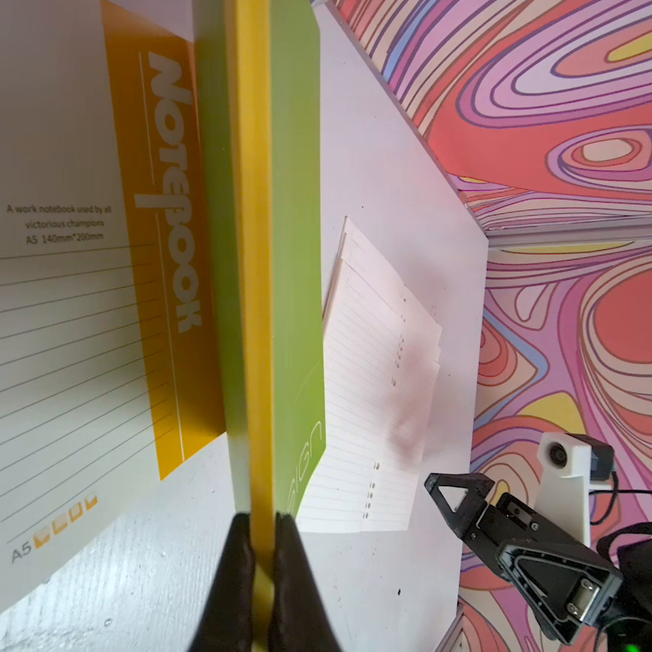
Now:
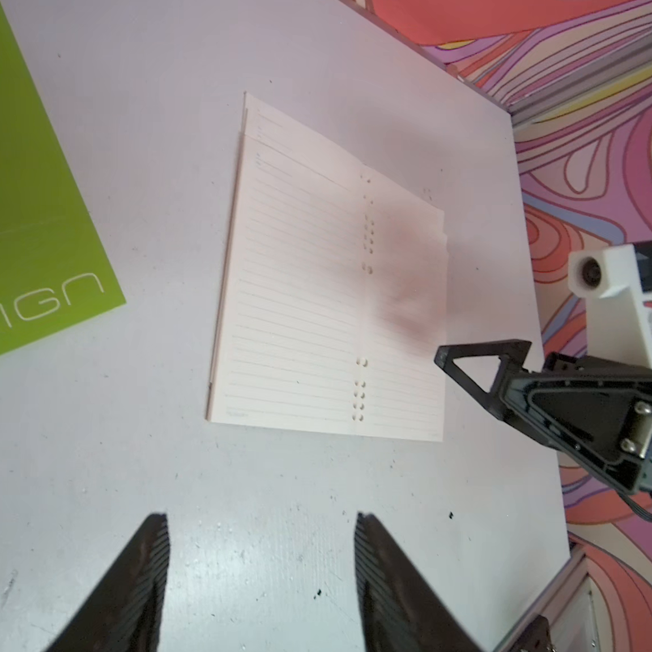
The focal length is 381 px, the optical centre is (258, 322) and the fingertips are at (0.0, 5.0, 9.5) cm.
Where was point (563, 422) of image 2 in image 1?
[532, 580]
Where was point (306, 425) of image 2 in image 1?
[333, 526]
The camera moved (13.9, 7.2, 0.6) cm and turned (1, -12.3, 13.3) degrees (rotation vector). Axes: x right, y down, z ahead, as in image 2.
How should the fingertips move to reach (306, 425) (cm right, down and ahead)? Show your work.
Same point in image 1: (333, 526)
Lens distortion: small
Corrected for the turn = (333, 526) rotated by (-1, 12.3, -13.3) degrees = (475, 517)
Parallax in x = 475 − 306 = 169 px
Pixels from centre = 475 − 258 = 217 px
Depth = (focal length × move right − pixels from centre × move ahead) ÷ parallax = (381 × 13.9 − 217 × 0.6) ÷ 169 = (5295.9 − 130.2) ÷ 169 = 5165.7 ÷ 169 = 30.6 cm
Right of the camera ≈ 3.9 cm
Down from the camera ≈ 7.8 cm
Offset = (right, down, depth) − fingertips = (3.9, 7.8, 30.6) − (0.0, 5.0, 9.5) = (3.9, 2.8, 21.1) cm
Between the fingers? no
